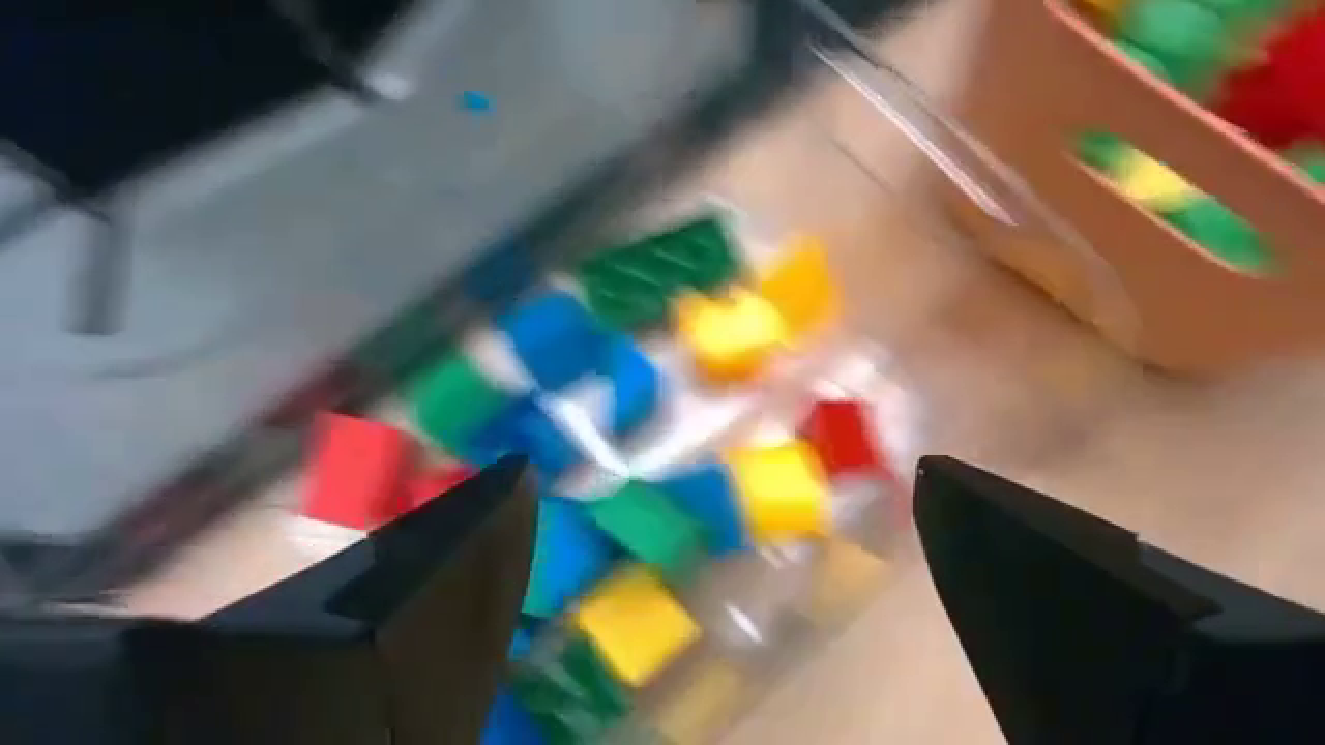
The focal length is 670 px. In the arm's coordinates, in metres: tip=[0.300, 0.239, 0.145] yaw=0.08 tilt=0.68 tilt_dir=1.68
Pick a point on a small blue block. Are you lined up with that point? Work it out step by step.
Small blue block: at (696, 487)
Spot straight below the gripper: (706, 555)
Error right in the picture ≈ -0.003 m
Error up in the picture ≈ 0.021 m
Picture right, in the arm's axes = (cos(yaw), sin(yaw)) = (cos(0.08), sin(0.08)) = (0.997, 0.080)
Picture up, in the arm's axes = (-sin(yaw), cos(yaw)) = (-0.080, 0.997)
Move = error right × picture right + error up × picture up = -0.003 × (0.997, 0.080) + 0.021 × (-0.080, 0.997) = (-0.005, 0.021) m
New position = tip + move = (0.300, 0.239) + (-0.005, 0.021) = (0.295, 0.260) m
Distance to move = √((-0.005)² + 0.021²) = 0.022 m
Lined up (within 0.02 m)? 0.022 ≥ 0.02, so no
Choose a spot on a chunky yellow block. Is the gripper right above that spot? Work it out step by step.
Chunky yellow block: at (779, 479)
Spot straight below the gripper: (706, 555)
Error right in the picture ≈ 0.025 m
Error up in the picture ≈ 0.025 m
Picture right, in the arm's axes = (cos(yaw), sin(yaw)) = (cos(0.08), sin(0.08)) = (0.997, 0.080)
Picture up, in the arm's axes = (-sin(yaw), cos(yaw)) = (-0.080, 0.997)
Move = error right × picture right + error up × picture up = 0.025 × (0.997, 0.080) + 0.025 × (-0.080, 0.997) = (0.023, 0.027) m
New position = tip + move = (0.300, 0.239) + (0.023, 0.027) = (0.323, 0.266) m
Distance to move = √(0.023² + 0.027²) = 0.035 m
Lined up (within 0.02 m)? 0.035 ≥ 0.02, so no
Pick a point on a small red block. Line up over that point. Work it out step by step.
Small red block: at (361, 464)
Spot straight below the gripper: (706, 555)
Error right in the picture ≈ -0.120 m
Error up in the picture ≈ 0.031 m
Picture right, in the arm's axes = (cos(yaw), sin(yaw)) = (cos(0.08), sin(0.08)) = (0.997, 0.080)
Picture up, in the arm's axes = (-sin(yaw), cos(yaw)) = (-0.080, 0.997)
Move = error right × picture right + error up × picture up = -0.120 × (0.997, 0.080) + 0.031 × (-0.080, 0.997) = (-0.122, 0.021) m
New position = tip + move = (0.300, 0.239) + (-0.122, 0.021) = (0.178, 0.260) m
Distance to move = √((-0.122)² + 0.021²) = 0.124 m
Already lined up (within 0.02 m)? 0.124 ≥ 0.02, so no
